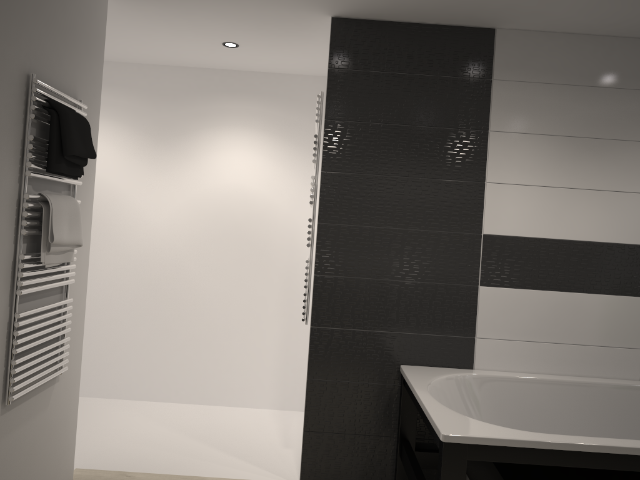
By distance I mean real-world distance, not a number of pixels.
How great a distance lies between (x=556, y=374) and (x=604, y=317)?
1.31 feet

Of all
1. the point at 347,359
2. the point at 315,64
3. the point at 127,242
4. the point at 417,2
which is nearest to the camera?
the point at 417,2

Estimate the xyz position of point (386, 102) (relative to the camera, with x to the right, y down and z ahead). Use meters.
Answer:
(0.36, -0.65, 3.00)

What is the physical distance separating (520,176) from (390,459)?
168 cm

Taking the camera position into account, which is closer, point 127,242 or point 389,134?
point 389,134

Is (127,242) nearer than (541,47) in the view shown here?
No

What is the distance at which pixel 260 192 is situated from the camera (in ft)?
13.7

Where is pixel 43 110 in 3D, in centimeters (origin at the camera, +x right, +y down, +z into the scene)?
(-111, -44, 221)

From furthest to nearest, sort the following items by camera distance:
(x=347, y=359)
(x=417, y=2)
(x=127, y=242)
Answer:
1. (x=127, y=242)
2. (x=347, y=359)
3. (x=417, y=2)

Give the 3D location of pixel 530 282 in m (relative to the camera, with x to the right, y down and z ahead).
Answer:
(1.14, 0.33, 2.99)

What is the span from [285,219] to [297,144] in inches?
22.6

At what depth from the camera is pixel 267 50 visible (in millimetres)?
3666

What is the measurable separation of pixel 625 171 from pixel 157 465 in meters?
3.04

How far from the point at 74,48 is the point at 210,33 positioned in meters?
1.05

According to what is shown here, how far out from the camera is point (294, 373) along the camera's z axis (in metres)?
4.16

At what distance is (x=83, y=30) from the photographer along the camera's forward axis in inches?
103

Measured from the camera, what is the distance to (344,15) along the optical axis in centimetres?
298

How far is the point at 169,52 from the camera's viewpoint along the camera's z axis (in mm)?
3854

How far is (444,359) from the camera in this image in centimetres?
298

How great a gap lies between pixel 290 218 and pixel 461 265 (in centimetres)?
157

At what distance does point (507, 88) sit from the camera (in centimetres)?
300

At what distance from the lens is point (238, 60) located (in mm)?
3936
